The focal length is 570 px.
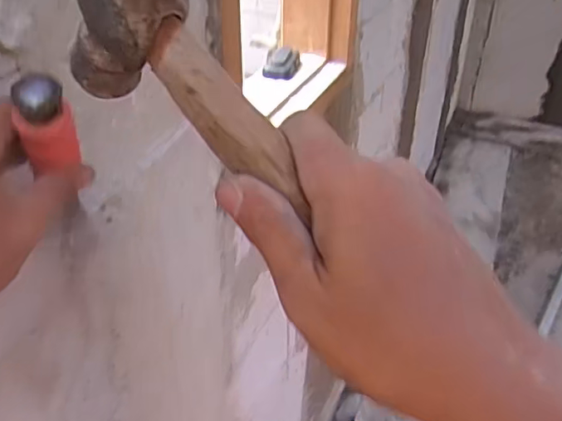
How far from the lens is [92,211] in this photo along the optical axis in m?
0.478

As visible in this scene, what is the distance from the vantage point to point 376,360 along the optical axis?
194 millimetres

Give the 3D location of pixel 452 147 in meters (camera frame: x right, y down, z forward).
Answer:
(0.842, -0.314, 2.847)

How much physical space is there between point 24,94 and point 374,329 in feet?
0.693

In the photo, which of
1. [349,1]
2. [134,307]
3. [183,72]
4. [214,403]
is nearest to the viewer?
[183,72]

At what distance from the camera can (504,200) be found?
8.100 feet

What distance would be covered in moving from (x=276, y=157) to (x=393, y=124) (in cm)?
148.6

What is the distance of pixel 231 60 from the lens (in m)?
0.621

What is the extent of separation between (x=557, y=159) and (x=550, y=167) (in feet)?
0.155

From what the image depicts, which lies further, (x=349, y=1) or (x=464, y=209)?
(x=464, y=209)

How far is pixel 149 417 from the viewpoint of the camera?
66.3cm

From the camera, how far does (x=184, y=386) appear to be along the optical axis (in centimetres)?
72.9

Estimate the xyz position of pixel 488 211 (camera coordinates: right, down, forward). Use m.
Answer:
(0.857, 0.005, 2.394)

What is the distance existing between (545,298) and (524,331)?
2.085 m

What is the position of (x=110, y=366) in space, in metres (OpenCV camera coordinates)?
(-0.172, 0.158, 0.562)

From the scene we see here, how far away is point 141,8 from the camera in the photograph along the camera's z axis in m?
0.209

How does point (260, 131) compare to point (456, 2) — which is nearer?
point (260, 131)

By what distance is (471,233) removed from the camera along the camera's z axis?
2.359 m

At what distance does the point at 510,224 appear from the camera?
243.2 cm

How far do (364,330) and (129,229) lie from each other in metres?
0.372

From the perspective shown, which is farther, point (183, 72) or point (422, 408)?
point (183, 72)

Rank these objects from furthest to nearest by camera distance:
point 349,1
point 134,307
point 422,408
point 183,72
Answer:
1. point 349,1
2. point 134,307
3. point 183,72
4. point 422,408

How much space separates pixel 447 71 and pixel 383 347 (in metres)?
2.393
